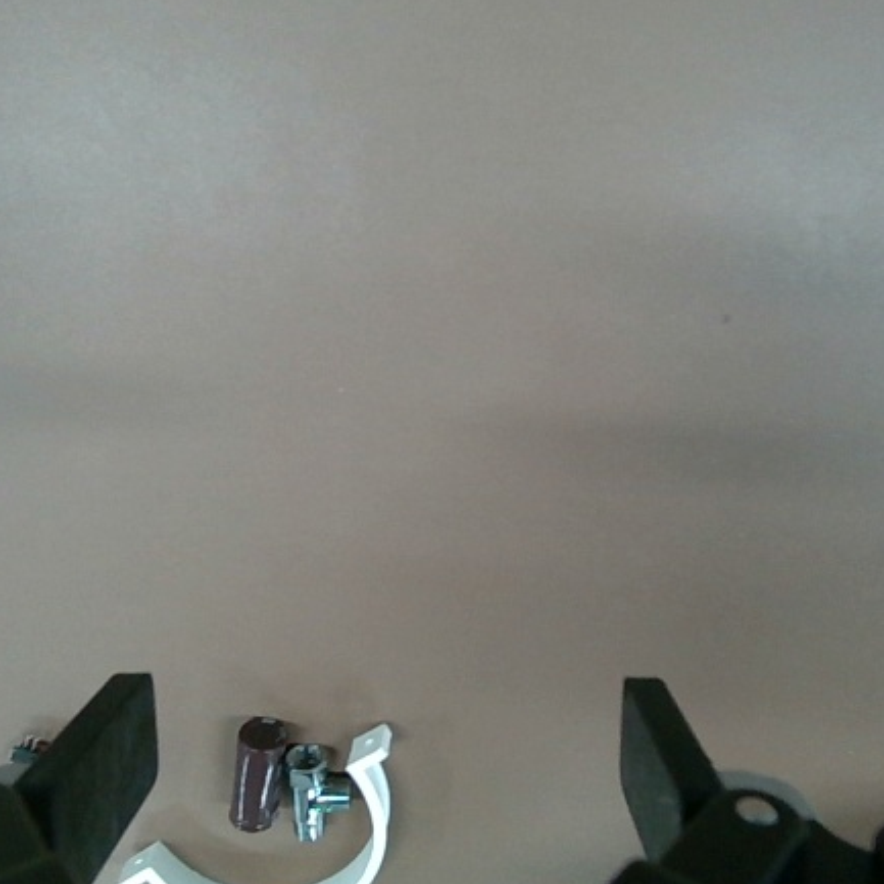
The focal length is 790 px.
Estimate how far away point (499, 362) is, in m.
0.419
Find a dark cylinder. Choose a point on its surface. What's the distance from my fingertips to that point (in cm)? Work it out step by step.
Where the fingertips would meet: pixel (387, 720), depth ≈ 16.4 cm
Dark cylinder: pixel (260, 744), depth ≈ 46.1 cm
Forward = object depth − fingertip depth = 46.1 − 16.4 = 29.7 cm
Right of the fingertips ≈ -9.3 cm
Down from the fingertips ≈ 12.7 cm
Distance = √(forward² + right² + down²) = √(29.7² + (-9.3)² + 12.7²) = 33.6 cm
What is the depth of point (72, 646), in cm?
46.7
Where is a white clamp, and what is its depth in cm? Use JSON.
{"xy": [156, 870], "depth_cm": 48.7}
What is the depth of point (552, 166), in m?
0.392
